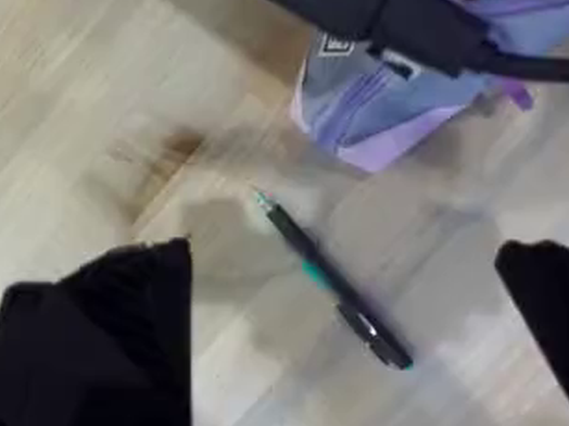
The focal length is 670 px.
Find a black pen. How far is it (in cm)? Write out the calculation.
Pixel: (360, 319)
Opposite edges: (257, 190), (403, 368)
Apparent span = sqrt((403 - 257)^2 + (368 - 190)^2) = 230 px
Real span ≈ 14.1 cm
Distance = focal length * real span / apparent span = 670 * 14.1 / 230 = 41.1 cm
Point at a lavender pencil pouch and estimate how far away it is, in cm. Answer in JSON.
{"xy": [369, 108], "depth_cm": 35.5}
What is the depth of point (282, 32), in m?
0.432
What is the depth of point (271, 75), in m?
0.433
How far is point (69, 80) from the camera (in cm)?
45.1
